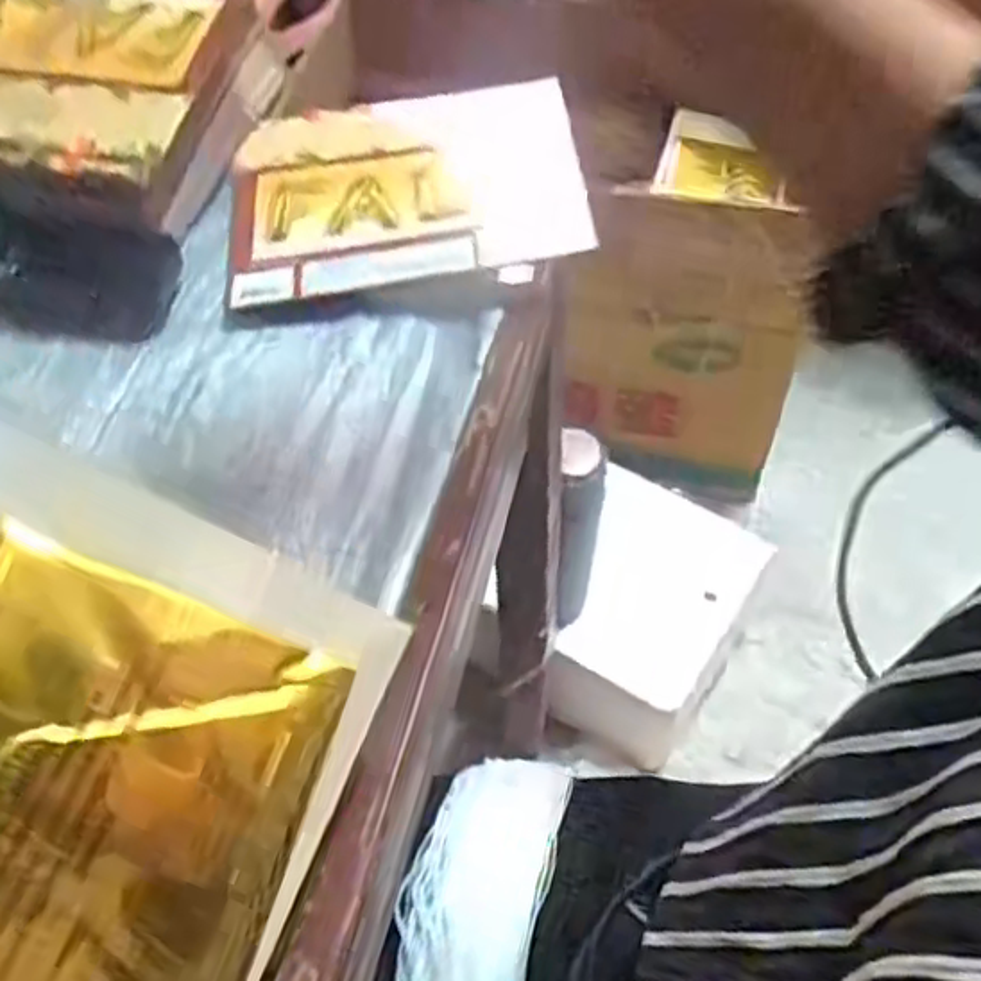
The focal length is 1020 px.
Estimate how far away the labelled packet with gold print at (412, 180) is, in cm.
57.2
